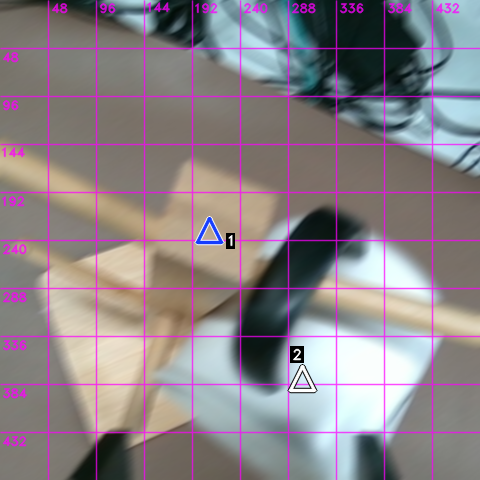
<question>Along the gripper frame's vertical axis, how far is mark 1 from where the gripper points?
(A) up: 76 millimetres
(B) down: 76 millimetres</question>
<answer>(A)</answer>
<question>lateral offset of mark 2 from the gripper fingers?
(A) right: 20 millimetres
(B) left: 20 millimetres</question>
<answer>(A)</answer>
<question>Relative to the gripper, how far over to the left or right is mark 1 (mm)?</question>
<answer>left: 5 millimetres</answer>
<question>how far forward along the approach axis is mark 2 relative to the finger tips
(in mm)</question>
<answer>10 millimetres</answer>
